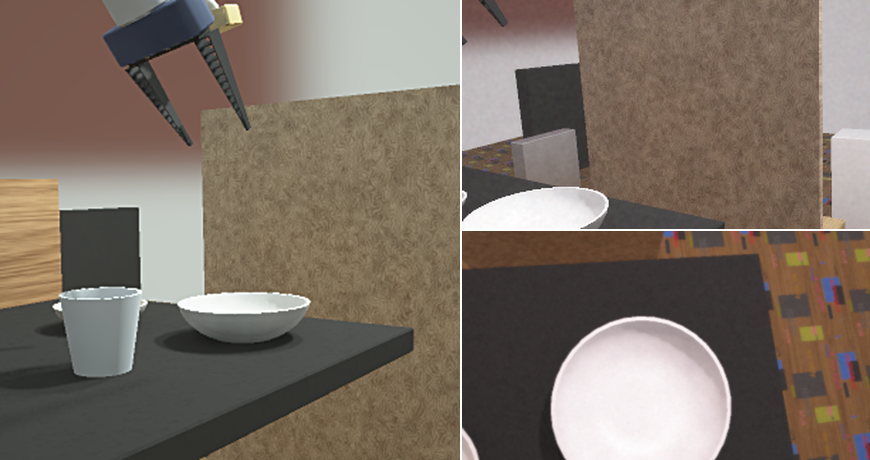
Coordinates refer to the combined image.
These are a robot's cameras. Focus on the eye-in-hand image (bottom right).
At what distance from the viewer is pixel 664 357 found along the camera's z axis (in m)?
0.358

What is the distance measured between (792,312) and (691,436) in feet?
3.782

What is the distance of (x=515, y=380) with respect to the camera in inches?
13.58

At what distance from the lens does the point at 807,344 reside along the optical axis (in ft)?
4.466

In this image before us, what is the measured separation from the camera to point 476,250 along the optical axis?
106.1 centimetres

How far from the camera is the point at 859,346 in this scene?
138.8 cm

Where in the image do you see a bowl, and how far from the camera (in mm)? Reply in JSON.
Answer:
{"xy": [641, 407], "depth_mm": 352}

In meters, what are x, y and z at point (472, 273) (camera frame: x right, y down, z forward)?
(-0.192, -0.072, 0.358)

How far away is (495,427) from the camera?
13.21 inches

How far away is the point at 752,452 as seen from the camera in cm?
36.2

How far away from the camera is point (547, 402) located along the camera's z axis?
34.5cm

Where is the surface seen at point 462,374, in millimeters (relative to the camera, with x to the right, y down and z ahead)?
(-191, 27, 340)
